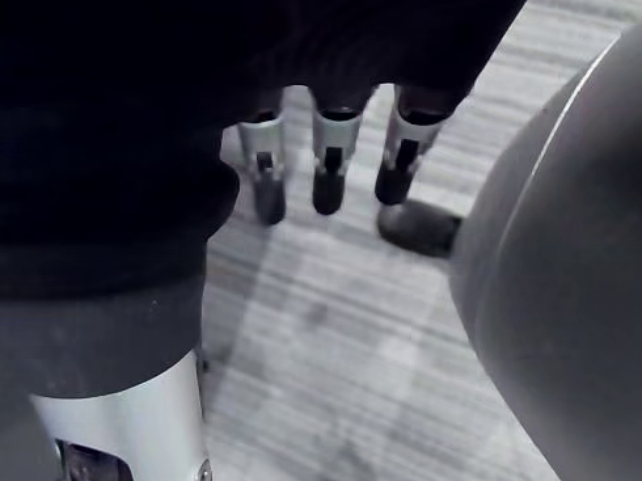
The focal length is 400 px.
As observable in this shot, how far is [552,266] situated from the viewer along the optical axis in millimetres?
124

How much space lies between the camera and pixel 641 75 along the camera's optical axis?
11.3cm

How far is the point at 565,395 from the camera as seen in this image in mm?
120

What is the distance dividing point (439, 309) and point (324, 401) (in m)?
0.223

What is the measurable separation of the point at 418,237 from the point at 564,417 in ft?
1.398

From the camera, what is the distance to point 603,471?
0.366 ft

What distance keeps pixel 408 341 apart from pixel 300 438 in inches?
9.00

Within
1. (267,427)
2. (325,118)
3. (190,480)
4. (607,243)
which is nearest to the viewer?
(190,480)

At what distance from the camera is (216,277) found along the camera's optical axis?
651 millimetres

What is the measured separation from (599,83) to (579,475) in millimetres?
122

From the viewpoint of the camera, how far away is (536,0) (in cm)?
55.2

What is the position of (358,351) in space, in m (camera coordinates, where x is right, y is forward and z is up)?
(0.056, 0.583, -0.167)

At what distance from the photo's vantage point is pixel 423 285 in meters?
0.564

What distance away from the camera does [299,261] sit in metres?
0.617

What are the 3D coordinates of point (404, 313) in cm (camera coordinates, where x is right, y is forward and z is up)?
(12.0, 56.9, -10.6)

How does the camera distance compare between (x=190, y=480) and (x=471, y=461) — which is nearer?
(x=190, y=480)

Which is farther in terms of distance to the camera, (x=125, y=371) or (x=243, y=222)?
(x=243, y=222)

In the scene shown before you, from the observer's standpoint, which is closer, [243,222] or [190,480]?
[190,480]

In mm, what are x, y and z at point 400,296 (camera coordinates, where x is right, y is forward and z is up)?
(115, 572, -82)

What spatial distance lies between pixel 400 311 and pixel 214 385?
332 millimetres

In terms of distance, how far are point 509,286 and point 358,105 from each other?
0.297ft

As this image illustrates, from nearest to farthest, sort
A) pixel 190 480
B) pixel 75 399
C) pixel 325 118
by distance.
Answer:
pixel 75 399 < pixel 190 480 < pixel 325 118

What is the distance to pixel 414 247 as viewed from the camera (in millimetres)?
559
